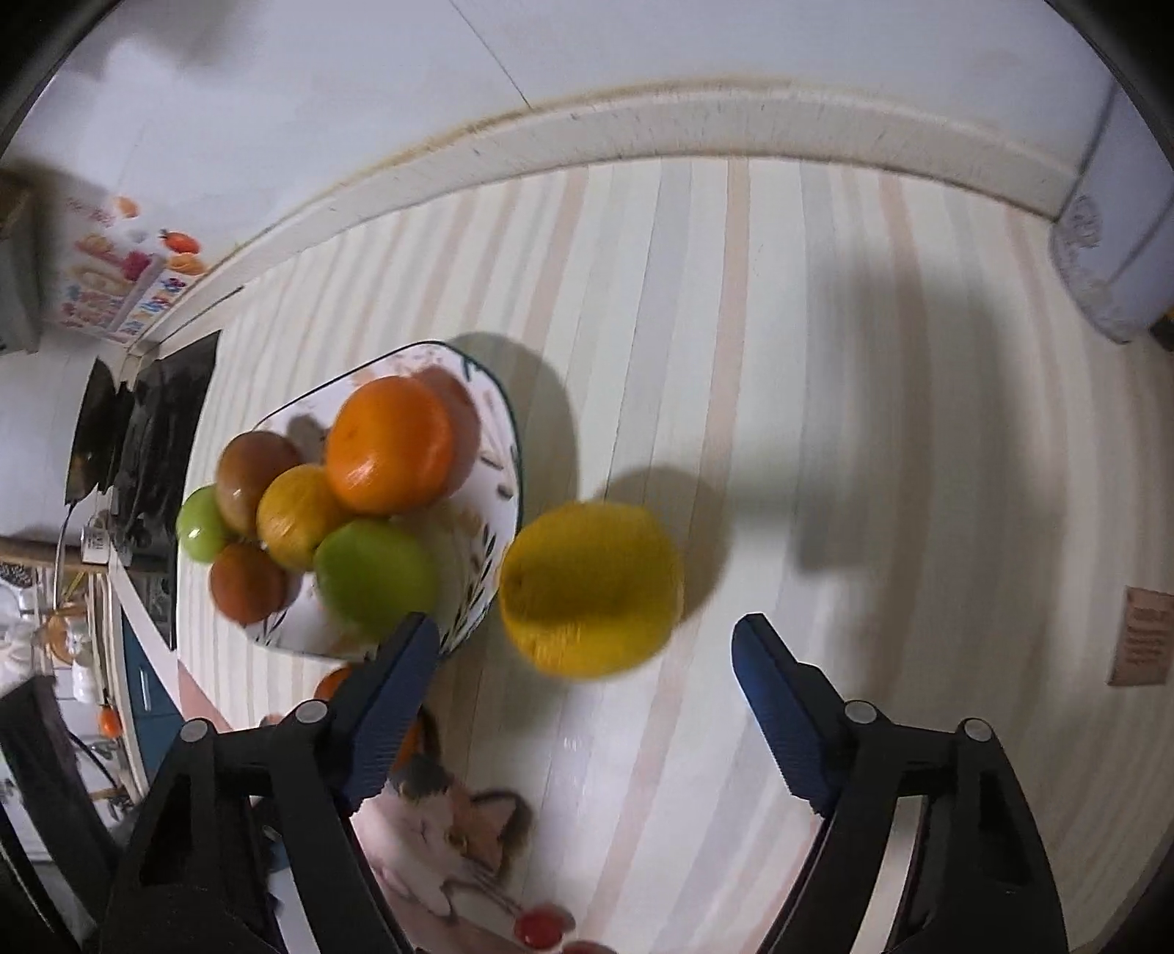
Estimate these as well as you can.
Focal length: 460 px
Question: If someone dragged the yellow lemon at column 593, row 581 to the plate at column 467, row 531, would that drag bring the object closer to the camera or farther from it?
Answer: Farther.

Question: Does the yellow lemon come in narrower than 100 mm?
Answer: Yes.

